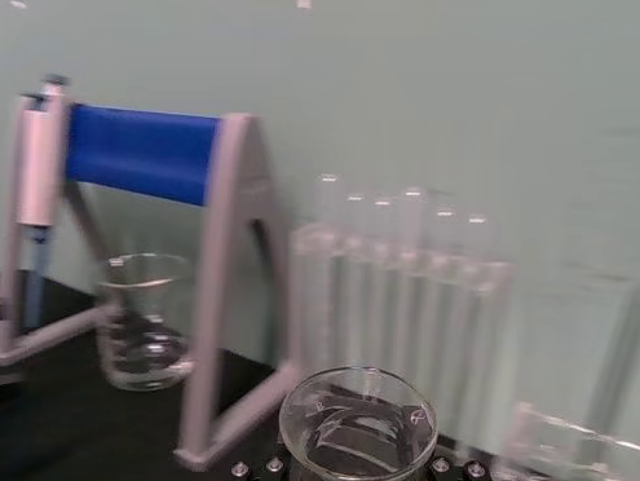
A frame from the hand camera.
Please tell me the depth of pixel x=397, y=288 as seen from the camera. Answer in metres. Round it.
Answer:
0.43
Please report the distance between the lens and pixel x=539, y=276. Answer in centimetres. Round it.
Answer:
37
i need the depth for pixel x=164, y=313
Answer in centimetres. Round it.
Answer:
49
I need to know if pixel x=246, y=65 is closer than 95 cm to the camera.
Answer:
yes
